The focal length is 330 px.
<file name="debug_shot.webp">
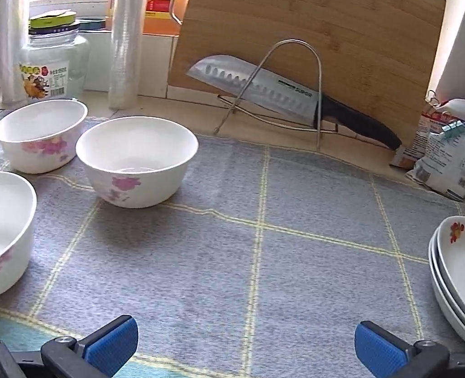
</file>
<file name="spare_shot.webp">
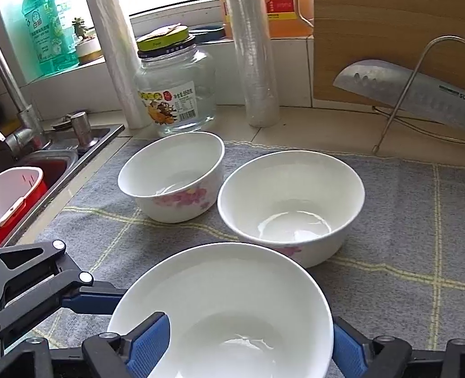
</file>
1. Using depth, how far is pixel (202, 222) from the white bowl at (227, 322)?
168 millimeters
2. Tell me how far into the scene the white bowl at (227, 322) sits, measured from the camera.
158 millimeters
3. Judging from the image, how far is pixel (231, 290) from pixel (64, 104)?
710 millimeters
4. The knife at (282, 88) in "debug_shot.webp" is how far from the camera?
427 millimeters
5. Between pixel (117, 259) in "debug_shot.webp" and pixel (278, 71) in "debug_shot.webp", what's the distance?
311 millimeters
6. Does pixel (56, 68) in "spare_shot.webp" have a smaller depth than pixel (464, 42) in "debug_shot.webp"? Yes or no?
no
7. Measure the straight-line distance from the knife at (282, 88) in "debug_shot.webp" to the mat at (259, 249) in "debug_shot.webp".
234 millimeters
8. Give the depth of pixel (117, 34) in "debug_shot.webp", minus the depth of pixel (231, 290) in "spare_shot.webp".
277 millimeters
